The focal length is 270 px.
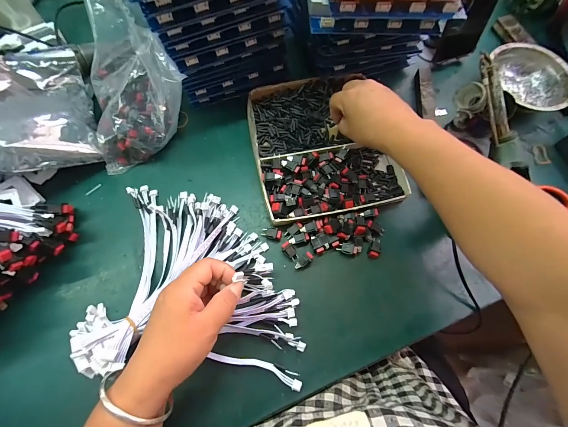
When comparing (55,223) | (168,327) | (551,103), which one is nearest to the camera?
(168,327)

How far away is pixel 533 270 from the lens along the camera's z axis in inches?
7.93

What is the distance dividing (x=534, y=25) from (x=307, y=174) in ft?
1.66

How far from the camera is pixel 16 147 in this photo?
0.30 m

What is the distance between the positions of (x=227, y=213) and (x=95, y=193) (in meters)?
0.18

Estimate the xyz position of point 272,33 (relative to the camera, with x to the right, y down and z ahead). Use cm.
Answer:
(-1.5, -23.9, 36.1)

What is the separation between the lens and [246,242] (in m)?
0.34

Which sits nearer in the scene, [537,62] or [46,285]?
[46,285]

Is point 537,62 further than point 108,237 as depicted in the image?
Yes

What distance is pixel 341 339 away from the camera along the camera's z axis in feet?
1.02

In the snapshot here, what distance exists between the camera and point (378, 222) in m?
0.35

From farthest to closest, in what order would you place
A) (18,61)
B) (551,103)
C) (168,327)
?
(551,103), (18,61), (168,327)

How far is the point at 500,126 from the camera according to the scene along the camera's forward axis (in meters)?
0.33

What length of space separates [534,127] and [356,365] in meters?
0.44

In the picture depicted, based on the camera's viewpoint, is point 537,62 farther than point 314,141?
Yes

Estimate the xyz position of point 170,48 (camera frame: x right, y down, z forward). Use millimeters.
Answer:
(-134, -195, 322)

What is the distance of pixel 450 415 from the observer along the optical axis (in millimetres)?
228

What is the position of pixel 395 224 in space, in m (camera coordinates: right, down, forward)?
(0.146, 0.014, 0.356)

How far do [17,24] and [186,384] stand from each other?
0.58 m

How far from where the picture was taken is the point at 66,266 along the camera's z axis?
0.33 m

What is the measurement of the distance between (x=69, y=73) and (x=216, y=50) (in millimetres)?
205

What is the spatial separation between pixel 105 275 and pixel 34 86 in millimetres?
255

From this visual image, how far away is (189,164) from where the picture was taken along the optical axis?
388 millimetres
